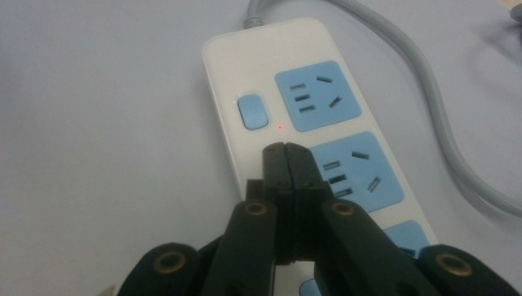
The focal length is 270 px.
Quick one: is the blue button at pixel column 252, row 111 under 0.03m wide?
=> yes
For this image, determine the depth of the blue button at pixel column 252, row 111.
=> 0.126m
